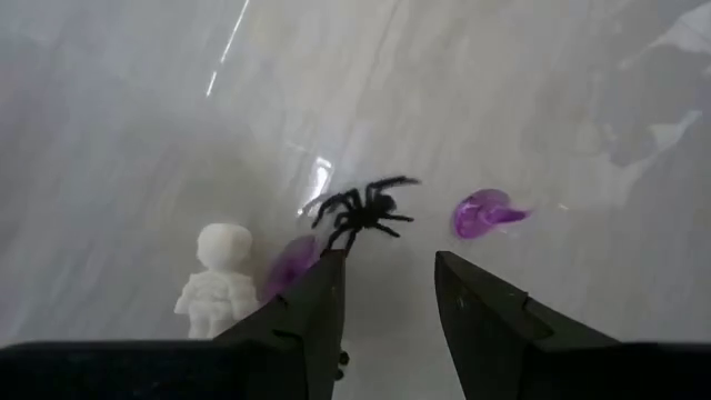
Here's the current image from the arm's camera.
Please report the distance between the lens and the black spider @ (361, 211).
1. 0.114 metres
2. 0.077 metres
1
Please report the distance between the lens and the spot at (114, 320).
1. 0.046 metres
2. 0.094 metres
2
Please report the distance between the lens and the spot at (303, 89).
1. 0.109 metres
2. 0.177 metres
1
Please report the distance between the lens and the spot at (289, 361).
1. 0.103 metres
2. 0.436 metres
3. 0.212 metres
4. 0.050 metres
4
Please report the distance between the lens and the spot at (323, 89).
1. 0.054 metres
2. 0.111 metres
2
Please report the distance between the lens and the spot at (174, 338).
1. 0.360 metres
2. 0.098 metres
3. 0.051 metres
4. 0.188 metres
2
